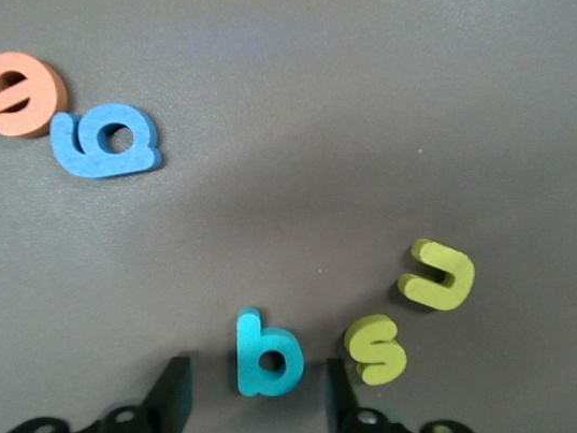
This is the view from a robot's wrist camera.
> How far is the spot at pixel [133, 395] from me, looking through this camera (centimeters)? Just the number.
15.8
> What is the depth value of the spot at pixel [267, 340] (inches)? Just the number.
5.9
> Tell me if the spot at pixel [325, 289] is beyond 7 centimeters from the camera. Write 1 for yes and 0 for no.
1
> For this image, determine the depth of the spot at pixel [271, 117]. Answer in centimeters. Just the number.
15.2
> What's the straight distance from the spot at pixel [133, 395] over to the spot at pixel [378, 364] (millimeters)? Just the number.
95
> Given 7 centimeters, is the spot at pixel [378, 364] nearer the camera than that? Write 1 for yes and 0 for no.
0
